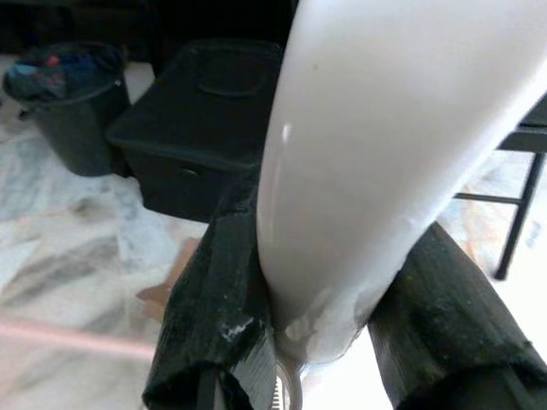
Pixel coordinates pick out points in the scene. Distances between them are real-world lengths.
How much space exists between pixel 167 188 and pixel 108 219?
0.678 ft

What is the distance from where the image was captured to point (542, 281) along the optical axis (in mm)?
859

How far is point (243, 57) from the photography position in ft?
3.281

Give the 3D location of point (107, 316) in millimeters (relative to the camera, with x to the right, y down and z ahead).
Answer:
(-359, 242, 817)

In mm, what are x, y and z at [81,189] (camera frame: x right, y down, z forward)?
(-525, -41, 1031)

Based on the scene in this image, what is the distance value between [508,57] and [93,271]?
37.71 inches

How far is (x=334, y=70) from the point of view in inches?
2.52

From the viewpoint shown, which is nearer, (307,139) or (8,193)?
(307,139)

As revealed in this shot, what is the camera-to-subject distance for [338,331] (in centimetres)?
6.8

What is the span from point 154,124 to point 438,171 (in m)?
0.841

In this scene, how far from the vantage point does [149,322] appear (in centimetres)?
80.7

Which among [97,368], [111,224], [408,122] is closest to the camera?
[408,122]

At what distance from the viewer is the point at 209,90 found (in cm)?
90.8

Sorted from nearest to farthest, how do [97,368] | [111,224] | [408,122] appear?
[408,122] → [97,368] → [111,224]

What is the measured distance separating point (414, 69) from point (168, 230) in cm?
93.7

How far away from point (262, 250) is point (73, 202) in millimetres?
1081

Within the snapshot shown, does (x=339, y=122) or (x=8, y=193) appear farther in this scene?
(x=8, y=193)

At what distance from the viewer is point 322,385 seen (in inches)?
28.08

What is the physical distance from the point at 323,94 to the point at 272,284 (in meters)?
0.034

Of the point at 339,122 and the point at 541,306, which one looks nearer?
the point at 339,122

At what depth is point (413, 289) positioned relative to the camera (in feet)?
0.198

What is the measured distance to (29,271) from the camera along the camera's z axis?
879 millimetres

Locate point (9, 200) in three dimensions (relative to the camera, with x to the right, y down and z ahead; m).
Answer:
(-0.710, -0.013, 1.007)
